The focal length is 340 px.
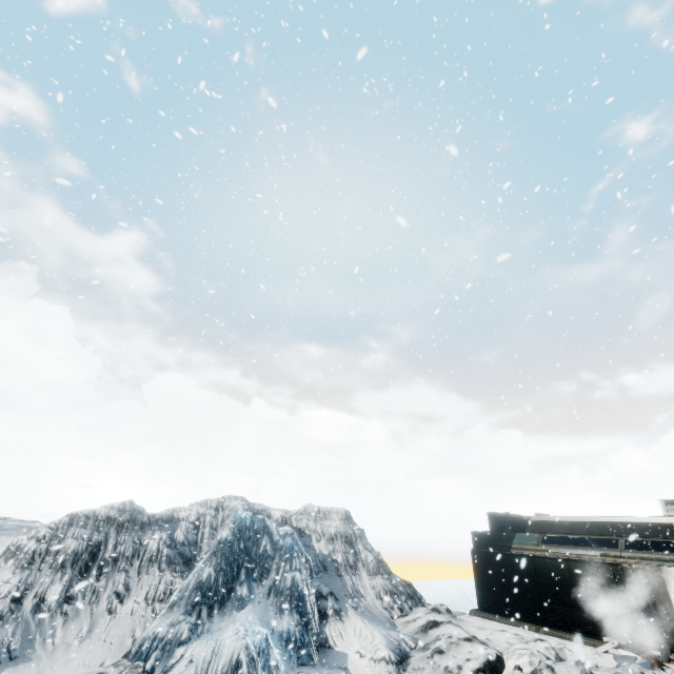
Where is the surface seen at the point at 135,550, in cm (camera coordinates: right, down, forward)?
(-965, 1020, 1612)

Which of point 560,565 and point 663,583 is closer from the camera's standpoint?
point 663,583

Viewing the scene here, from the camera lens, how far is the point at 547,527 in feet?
61.0

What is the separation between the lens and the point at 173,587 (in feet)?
50.3

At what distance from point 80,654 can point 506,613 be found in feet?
60.1

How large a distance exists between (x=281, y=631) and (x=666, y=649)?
13760 mm

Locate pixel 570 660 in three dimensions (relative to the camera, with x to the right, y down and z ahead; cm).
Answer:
(843, 1170, 1218)

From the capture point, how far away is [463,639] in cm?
1317

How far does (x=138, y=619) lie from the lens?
13.7m

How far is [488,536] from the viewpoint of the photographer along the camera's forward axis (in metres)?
19.5

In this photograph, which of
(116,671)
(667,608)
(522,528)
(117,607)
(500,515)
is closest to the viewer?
(116,671)

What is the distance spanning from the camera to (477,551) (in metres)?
18.9

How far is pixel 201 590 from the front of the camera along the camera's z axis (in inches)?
546

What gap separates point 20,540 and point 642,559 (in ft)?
85.7

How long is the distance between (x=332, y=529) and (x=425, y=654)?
8227 mm

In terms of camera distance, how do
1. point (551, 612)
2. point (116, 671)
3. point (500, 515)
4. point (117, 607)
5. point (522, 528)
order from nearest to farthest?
point (116, 671) → point (117, 607) → point (551, 612) → point (522, 528) → point (500, 515)

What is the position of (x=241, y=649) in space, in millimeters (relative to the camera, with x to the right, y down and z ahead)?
(-2912, 9541, 10297)

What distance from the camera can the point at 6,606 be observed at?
12.3 meters

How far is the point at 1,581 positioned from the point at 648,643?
2480 cm

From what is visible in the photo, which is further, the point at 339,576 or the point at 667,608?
the point at 339,576

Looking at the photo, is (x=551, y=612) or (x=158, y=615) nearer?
(x=158, y=615)

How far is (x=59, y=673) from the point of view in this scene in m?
11.0

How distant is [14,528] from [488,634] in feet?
213
